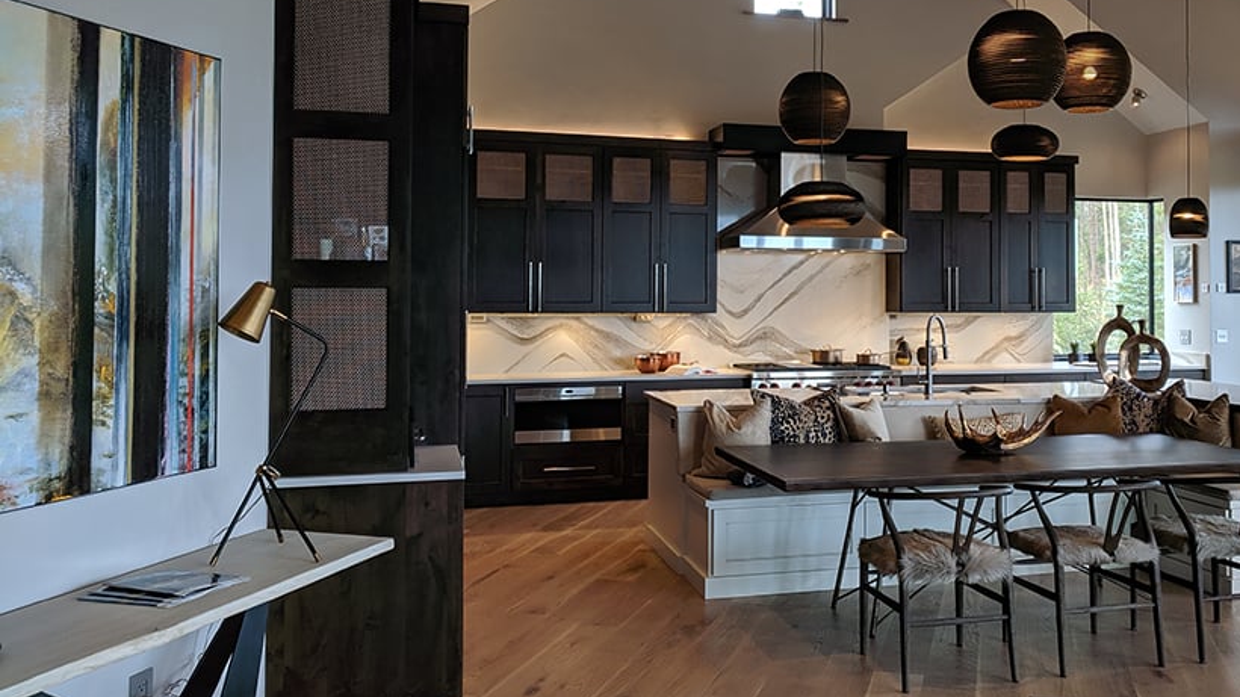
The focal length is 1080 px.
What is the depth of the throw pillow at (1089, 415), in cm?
572.7
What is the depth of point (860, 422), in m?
5.391
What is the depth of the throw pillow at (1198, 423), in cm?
562.5
